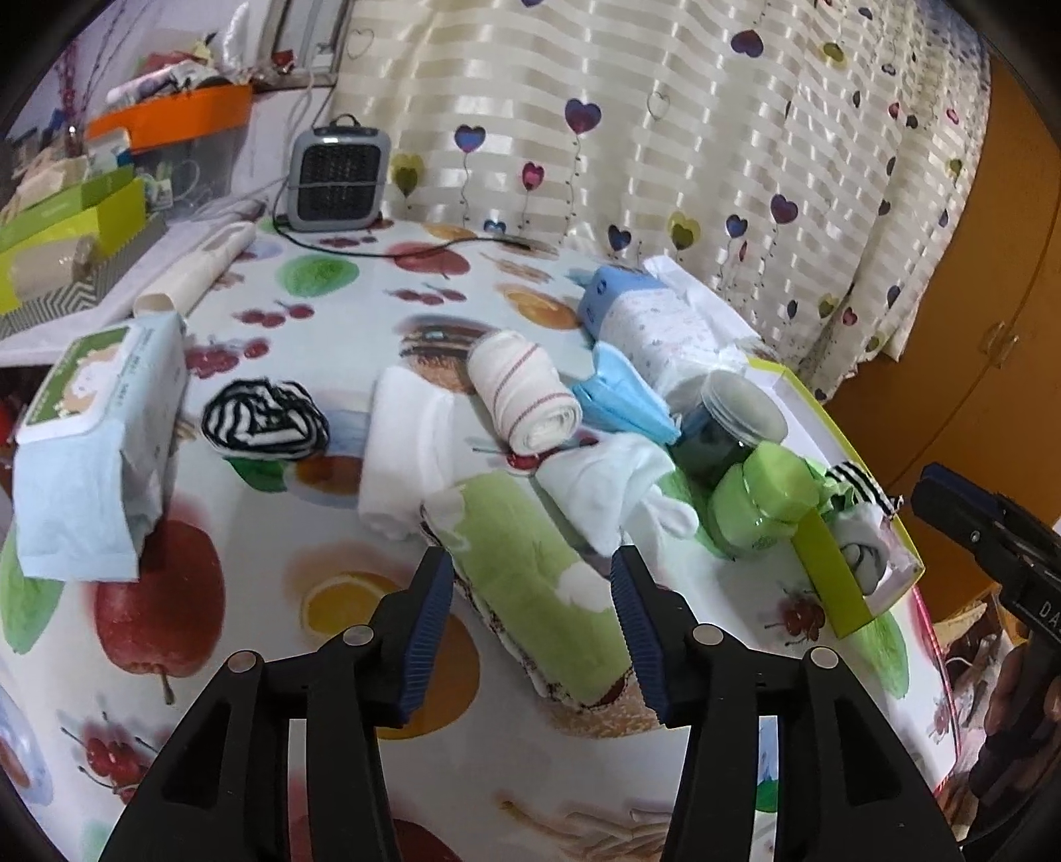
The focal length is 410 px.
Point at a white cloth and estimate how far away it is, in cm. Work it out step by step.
Location: (536, 411)
Endpoints: (489, 412), (556, 369)
Apparent size = sqrt((556 - 489)**2 + (412 - 369)**2) = 80 px
True size ~ 4.5 cm
Depth = focal length * true size / apparent size = 410 * 4.5 / 80 = 23.1 cm
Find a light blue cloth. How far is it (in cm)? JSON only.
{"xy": [609, 282], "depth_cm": 32.4}
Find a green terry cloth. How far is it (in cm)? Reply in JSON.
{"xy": [550, 603], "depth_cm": 14.3}
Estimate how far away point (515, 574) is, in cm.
14.5
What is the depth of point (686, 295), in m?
0.303
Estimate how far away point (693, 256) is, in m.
0.684
